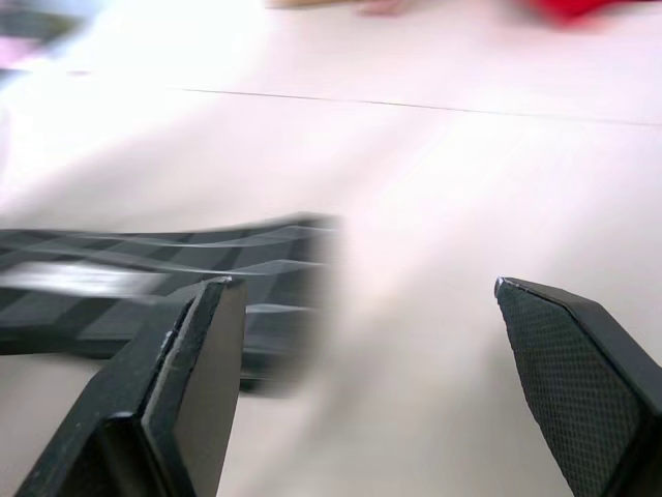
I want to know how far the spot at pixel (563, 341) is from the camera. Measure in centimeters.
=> 7.3 cm
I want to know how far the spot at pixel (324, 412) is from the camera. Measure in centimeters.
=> 14.2 cm
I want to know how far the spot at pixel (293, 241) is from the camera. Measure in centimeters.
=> 21.2 cm
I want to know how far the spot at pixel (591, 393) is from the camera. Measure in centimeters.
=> 6.5 cm
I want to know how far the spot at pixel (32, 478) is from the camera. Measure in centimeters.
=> 5.2 cm
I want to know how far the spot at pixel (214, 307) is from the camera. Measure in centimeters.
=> 7.4 cm
